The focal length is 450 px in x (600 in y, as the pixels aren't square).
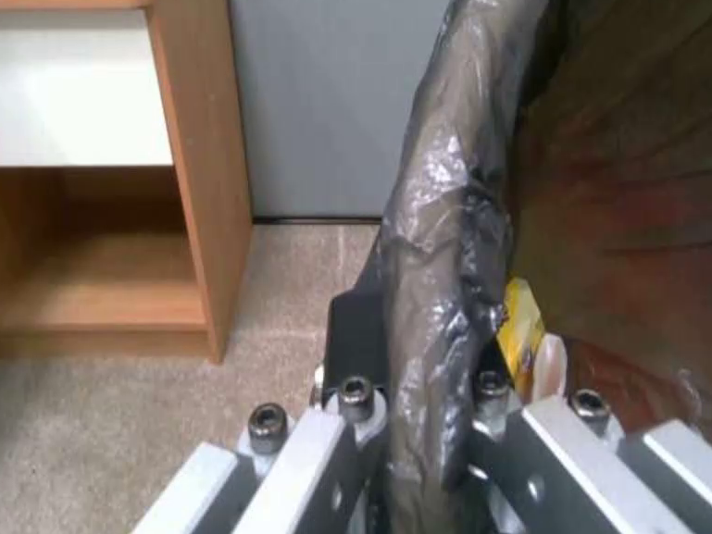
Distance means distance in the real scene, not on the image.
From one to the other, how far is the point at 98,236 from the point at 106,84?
15.20 inches

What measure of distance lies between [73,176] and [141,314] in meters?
0.353

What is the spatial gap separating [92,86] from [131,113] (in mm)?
47

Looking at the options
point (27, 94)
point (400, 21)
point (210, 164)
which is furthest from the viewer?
point (400, 21)

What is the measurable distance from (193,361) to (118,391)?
114mm

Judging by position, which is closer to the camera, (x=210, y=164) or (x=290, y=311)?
(x=210, y=164)

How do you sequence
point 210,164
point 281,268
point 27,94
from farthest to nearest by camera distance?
1. point 281,268
2. point 210,164
3. point 27,94

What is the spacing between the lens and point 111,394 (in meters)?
0.696

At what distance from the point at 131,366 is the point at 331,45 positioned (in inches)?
20.95

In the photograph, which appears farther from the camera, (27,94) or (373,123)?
(373,123)

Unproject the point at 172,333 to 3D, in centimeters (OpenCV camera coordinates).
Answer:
(-29.5, 8.0, 72.1)

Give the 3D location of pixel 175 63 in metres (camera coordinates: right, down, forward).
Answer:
(-0.218, -0.184, 0.540)

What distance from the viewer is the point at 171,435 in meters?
0.655

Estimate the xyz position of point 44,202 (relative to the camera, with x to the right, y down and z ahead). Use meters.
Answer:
(-0.580, -0.090, 0.832)

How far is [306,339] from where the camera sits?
779 mm

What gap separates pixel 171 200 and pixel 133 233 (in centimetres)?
10.3

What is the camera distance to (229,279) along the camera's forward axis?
78.2 cm

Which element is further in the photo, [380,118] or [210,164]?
[380,118]

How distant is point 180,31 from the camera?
1.825 ft

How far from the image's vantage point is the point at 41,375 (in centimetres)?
71.3

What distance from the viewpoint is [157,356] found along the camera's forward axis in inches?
29.22

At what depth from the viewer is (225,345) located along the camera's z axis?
75.8 centimetres

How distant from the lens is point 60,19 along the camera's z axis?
487 mm
